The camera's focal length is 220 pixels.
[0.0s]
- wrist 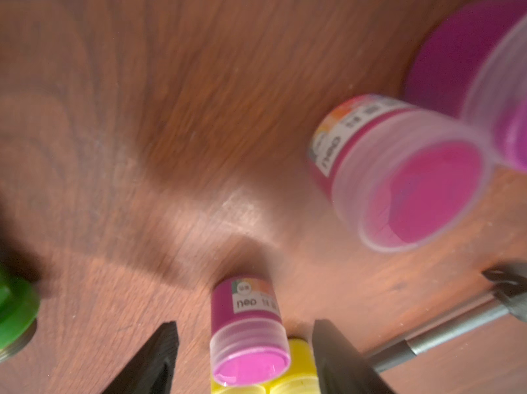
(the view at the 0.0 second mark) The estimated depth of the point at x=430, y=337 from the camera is 17.0 centimeters.
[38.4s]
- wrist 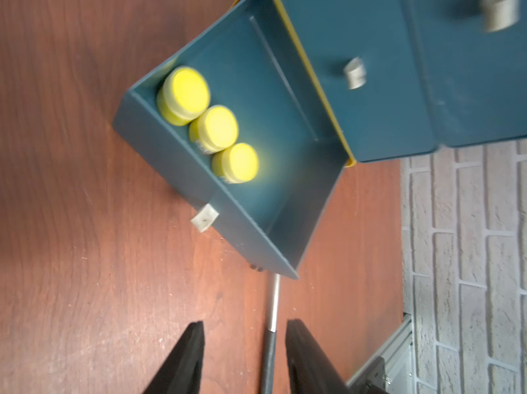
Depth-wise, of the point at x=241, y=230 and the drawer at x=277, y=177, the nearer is the point at x=241, y=230.
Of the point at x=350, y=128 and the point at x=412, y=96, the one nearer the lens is the point at x=412, y=96.
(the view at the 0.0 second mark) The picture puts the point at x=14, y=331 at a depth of 7.2 centimeters.
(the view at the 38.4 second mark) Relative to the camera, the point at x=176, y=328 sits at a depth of 18.5 centimeters.
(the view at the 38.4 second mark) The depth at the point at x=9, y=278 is 11.9 centimeters.
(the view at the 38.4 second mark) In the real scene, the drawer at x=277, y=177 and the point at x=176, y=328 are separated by 17.6 centimeters, point to point.
